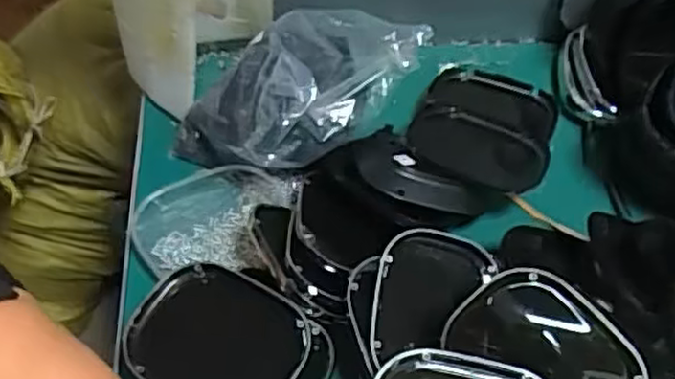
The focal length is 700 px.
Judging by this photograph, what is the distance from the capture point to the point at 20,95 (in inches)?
40.90

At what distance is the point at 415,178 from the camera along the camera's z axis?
66.4 centimetres

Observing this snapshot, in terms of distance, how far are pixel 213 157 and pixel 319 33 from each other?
0.17 meters

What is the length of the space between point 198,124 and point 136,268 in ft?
0.55

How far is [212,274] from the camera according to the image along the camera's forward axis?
0.58 meters

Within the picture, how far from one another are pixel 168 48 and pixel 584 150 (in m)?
0.46

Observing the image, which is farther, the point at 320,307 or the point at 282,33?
the point at 282,33

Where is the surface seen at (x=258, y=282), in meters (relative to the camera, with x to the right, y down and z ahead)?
(-0.067, 0.079, 0.581)

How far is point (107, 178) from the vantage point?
1123mm

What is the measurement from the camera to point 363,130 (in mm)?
710

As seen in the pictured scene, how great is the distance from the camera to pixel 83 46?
110.4 cm

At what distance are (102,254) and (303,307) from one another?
81.7 cm

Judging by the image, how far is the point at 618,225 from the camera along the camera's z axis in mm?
637

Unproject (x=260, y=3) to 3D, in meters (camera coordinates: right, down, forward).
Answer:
(-0.086, -0.200, 0.783)

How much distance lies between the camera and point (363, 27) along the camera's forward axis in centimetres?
70.3

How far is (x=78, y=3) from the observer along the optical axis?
1.11 metres

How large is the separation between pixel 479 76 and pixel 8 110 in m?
0.70

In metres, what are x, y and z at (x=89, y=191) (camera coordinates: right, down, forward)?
(-0.427, 0.006, 1.184)

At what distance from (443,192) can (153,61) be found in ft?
1.11
